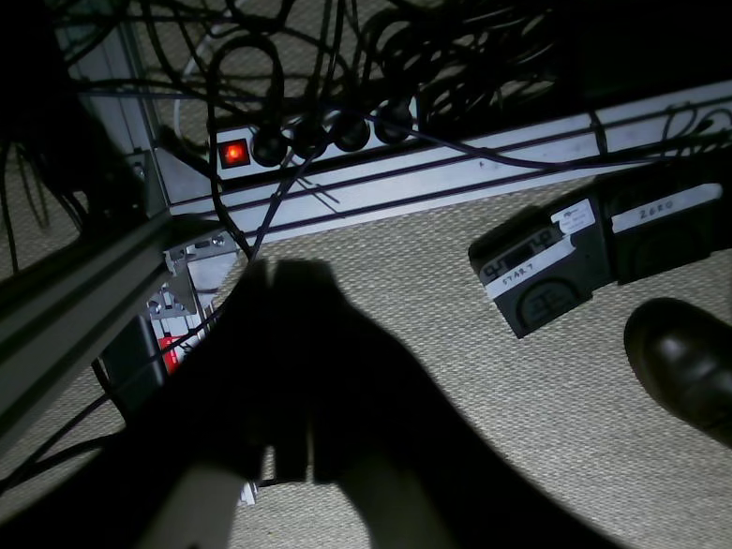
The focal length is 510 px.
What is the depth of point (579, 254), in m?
0.582
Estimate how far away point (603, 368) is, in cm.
73.2
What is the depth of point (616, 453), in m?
0.787
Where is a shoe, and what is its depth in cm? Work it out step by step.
Location: (694, 369)
Edge pixels: (676, 417), (730, 326)
Size in pixels = sqrt((730 - 676)^2 + (417 - 326)^2) = 106 px
Physical size ≈ 12.9 cm
Distance from the camera = focal length * physical size / size in pixels = 510 * 12.9 / 106 = 62.1 cm
